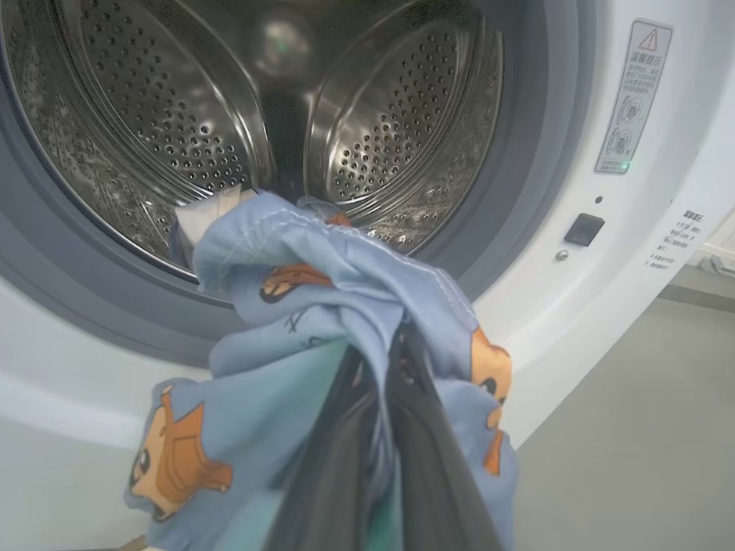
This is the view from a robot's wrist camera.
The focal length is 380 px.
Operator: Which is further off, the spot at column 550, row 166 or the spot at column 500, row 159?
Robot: The spot at column 500, row 159.
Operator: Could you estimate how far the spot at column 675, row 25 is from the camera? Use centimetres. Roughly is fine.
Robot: Around 18cm.
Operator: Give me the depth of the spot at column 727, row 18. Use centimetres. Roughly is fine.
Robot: Around 17cm.
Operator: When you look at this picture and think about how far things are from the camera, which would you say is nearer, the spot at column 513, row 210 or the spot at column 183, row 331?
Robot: The spot at column 513, row 210.
